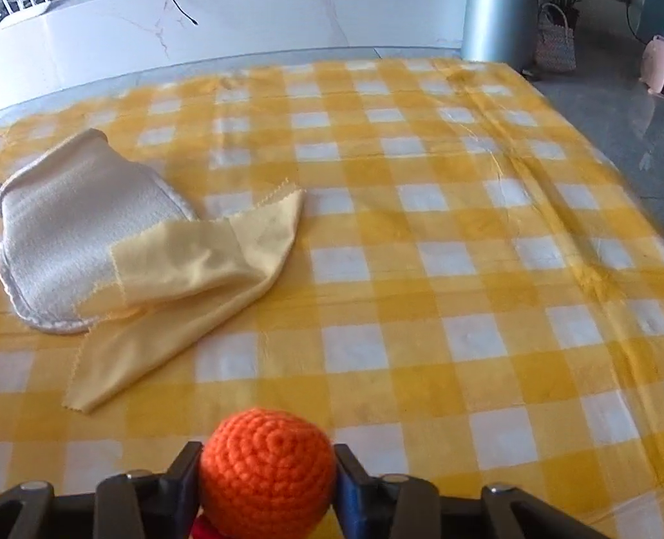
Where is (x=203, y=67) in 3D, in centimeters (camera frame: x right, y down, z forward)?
(-40.2, -68.5, 147.1)

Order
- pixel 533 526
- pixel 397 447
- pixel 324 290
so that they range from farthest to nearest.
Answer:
pixel 324 290
pixel 397 447
pixel 533 526

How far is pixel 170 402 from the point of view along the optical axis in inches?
8.36

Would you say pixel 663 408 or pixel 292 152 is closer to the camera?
pixel 663 408

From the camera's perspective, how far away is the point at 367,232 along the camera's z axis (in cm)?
29.4

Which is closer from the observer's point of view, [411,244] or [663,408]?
[663,408]

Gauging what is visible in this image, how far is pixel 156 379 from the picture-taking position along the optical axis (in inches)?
8.68

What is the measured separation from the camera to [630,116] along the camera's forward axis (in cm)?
137.5

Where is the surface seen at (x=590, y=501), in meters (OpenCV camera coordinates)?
(0.123, 0.099, 0.180)

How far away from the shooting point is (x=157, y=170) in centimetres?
34.0

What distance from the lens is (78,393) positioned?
0.690 feet

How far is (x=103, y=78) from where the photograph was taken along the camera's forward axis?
4.813 feet

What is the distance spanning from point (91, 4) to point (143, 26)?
19.7cm

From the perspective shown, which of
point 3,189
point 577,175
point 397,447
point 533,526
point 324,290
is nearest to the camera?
point 533,526

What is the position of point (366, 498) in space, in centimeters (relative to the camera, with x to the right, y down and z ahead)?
(0.8, 4.9, 9.5)

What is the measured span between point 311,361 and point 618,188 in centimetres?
29.3

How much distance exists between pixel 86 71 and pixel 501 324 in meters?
1.668

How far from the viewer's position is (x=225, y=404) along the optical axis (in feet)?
0.698

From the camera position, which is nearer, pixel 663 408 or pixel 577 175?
pixel 663 408

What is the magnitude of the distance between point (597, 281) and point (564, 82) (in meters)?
1.554

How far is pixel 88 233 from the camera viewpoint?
28.9 centimetres

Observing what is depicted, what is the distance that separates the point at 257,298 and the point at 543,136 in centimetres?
29.3

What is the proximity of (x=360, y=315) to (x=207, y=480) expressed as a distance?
0.154 m
